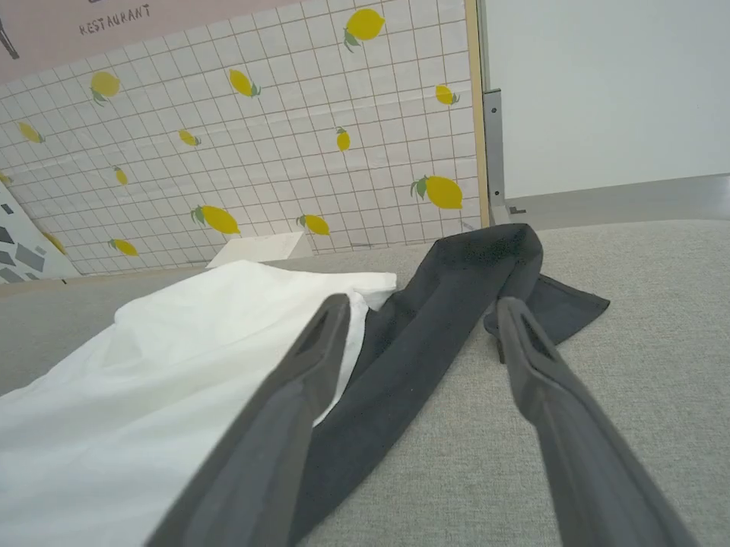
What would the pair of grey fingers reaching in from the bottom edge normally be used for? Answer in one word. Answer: Gripping
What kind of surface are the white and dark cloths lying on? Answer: A grey, fabric-like surface
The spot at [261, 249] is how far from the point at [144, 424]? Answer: 73.6 cm
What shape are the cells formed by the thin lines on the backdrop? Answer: Squares in a grid
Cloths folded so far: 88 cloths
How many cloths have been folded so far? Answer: 88 cloths
